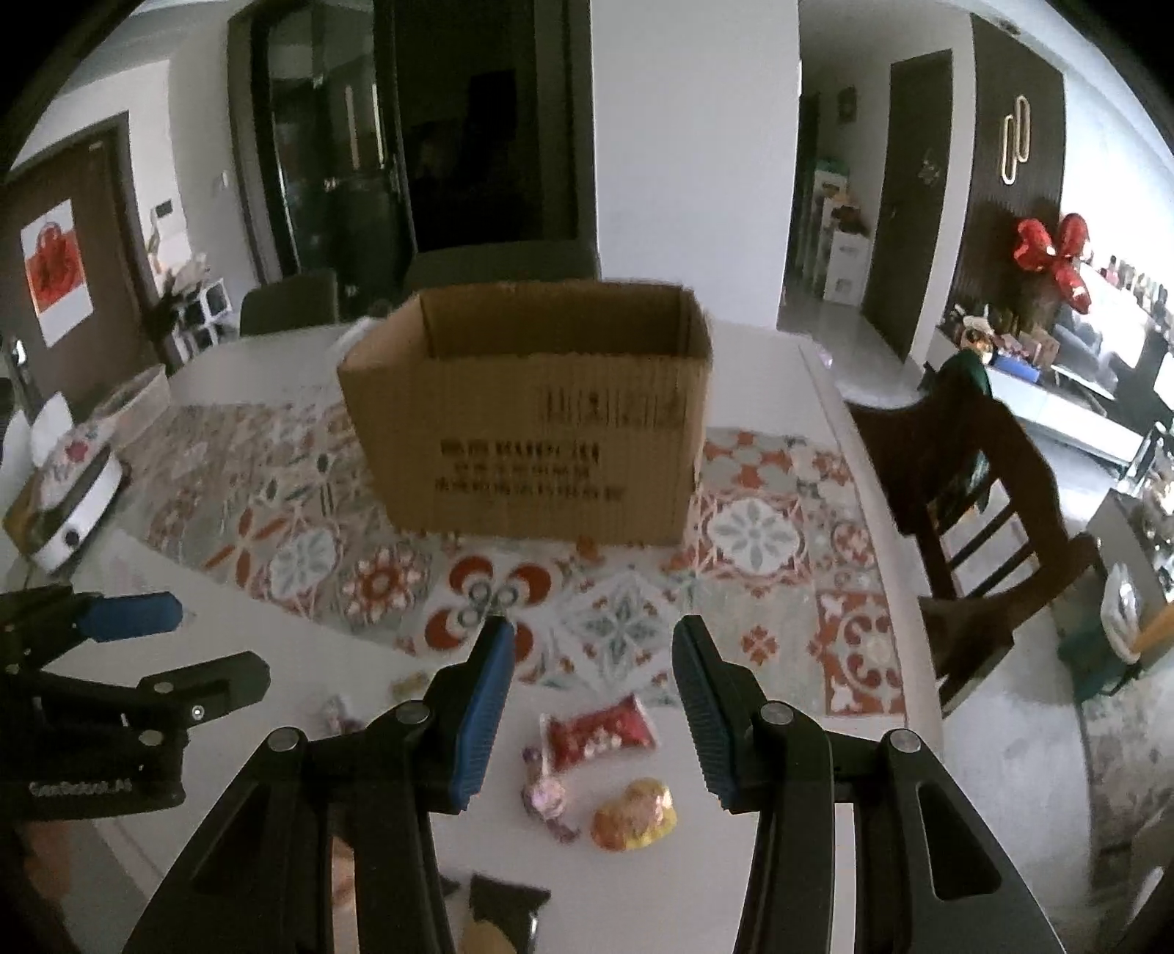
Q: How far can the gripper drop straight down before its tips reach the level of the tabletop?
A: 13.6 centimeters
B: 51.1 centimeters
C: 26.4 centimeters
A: A
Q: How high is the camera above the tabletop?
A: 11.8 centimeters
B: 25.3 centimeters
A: B
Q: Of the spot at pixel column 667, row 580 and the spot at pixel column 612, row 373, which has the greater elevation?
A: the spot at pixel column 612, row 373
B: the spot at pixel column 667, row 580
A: A
